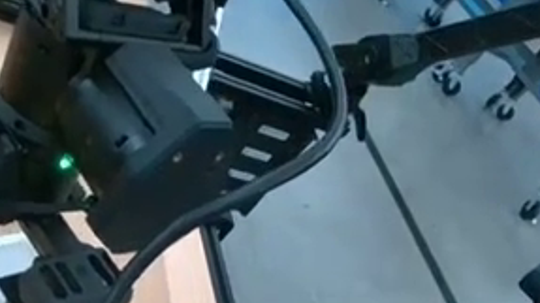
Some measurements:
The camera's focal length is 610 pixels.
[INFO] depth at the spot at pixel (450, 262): 268 centimetres
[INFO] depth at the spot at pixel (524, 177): 393 centimetres
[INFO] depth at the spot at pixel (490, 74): 515 centimetres
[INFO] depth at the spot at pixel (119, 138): 24 centimetres
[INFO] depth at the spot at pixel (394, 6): 492 centimetres
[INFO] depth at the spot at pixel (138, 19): 26 centimetres
